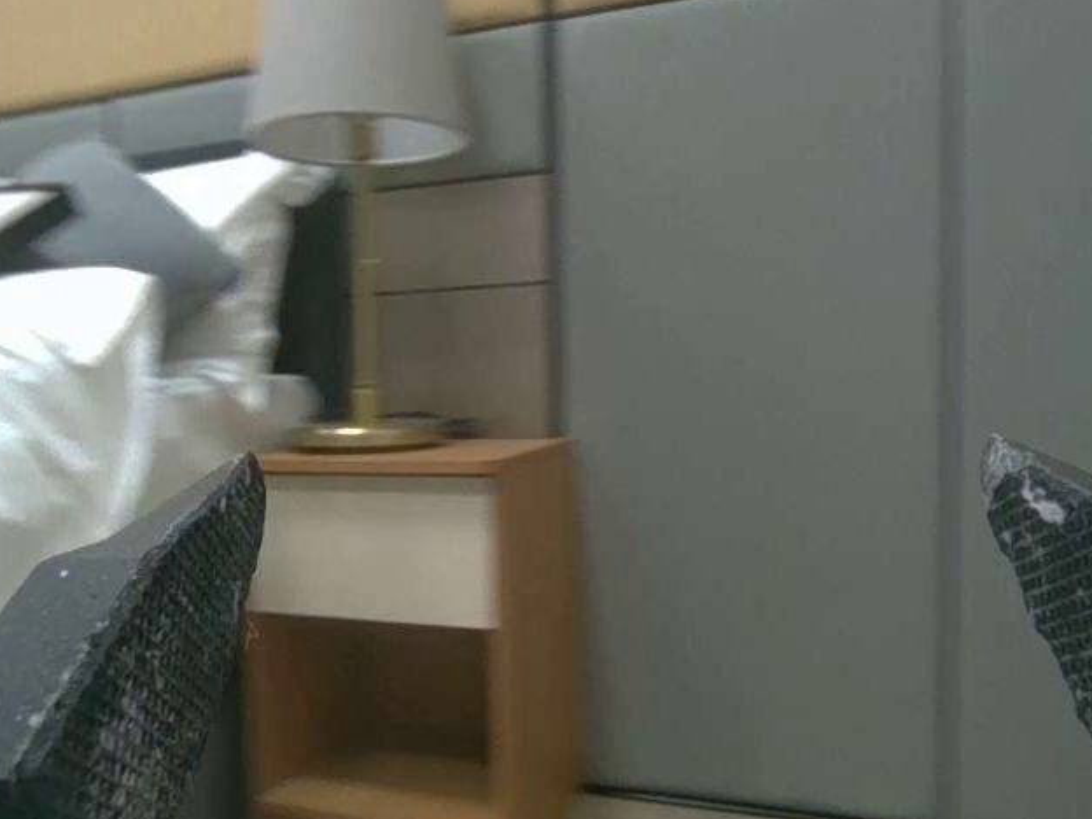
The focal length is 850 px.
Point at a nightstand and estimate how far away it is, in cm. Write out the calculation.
Location: (459, 683)
Opposite edges: (243, 673), (577, 668)
Size in pixels = sqrt((577 - 243)**2 + (673 - 668)**2) = 334 px
Physical size ~ 45.5 cm
Depth = focal length * physical size / size in pixels = 850 * 45.5 / 334 = 115.8 cm
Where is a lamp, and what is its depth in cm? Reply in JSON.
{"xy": [354, 83], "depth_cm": 102.7}
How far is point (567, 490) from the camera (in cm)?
121.5
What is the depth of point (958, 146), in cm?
103.4
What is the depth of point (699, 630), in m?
1.226
